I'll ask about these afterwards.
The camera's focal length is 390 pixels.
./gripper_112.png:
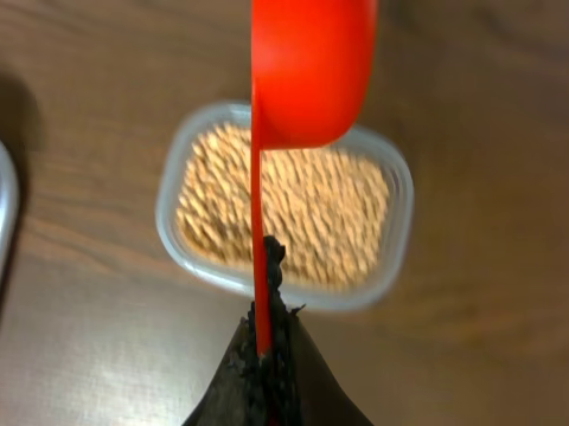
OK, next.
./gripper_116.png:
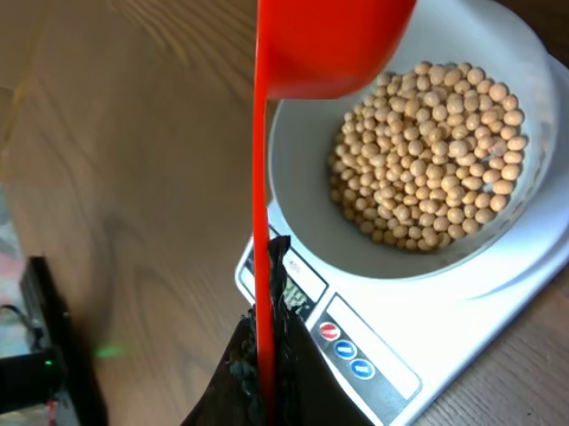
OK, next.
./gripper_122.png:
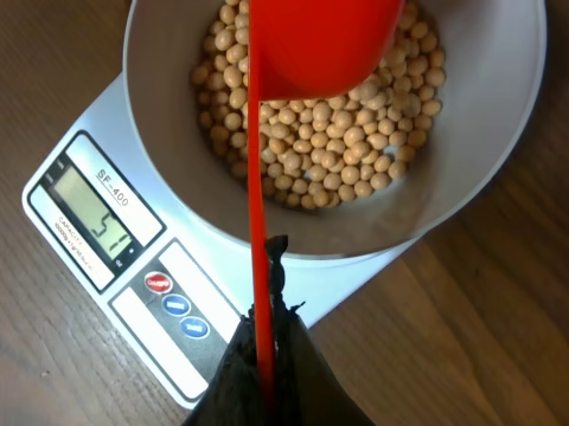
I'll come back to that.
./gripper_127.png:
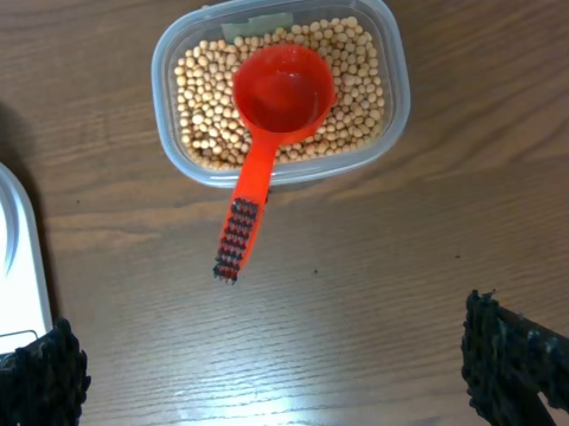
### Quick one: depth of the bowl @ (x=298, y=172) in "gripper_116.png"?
approximately 0.206 meters

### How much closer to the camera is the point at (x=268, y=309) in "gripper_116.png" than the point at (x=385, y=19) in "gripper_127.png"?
0.170 meters

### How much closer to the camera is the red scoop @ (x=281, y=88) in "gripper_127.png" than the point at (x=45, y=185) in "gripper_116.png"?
0.355 meters

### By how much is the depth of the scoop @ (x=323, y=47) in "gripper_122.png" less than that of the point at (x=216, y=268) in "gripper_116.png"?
0.251 meters

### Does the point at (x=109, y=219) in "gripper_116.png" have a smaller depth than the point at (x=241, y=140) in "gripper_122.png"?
no

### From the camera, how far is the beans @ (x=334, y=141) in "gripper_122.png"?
approximately 0.148 meters

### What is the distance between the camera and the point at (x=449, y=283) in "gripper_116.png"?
approximately 0.183 meters

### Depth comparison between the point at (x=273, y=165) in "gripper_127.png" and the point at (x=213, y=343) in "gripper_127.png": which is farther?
the point at (x=213, y=343) in "gripper_127.png"

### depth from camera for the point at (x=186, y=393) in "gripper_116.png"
approximately 0.346 meters

